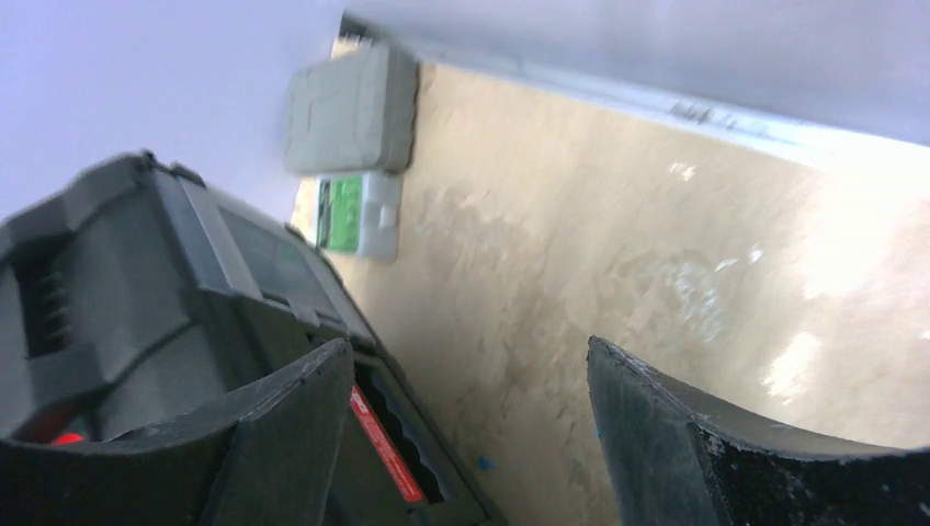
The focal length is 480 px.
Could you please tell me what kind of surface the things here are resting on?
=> A worn, stained tan surface.
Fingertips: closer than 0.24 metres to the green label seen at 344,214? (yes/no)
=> No
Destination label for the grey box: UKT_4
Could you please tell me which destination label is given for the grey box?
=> The destination label given for the grey box is UKT_4.
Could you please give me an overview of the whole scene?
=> A large dark case with red accents sits at the left, with a grey box and a smaller item with a green area beyond it. They are on a stained tan surface bordered by pale walls or panels. Two dark gripper fingers reach in from the bottom of the view.
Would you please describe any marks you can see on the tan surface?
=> It has dark smudges and pale, scuffed patches.
